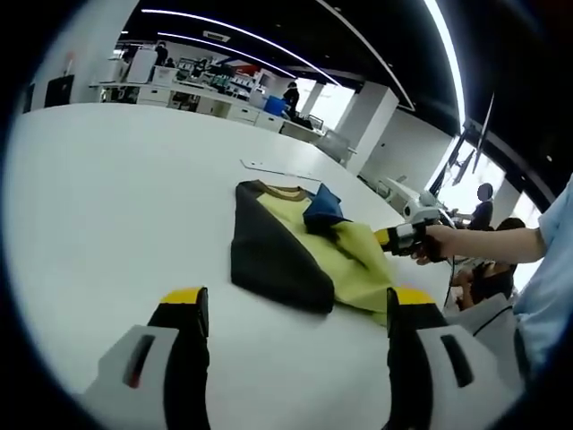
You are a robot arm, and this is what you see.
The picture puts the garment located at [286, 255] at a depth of 23.4 cm.
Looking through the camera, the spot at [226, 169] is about 42.2 cm away.
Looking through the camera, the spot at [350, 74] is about 390.1 cm away.
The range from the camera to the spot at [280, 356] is 14.6 cm.
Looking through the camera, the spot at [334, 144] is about 285.7 cm away.
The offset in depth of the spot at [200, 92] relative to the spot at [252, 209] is 153.6 cm.
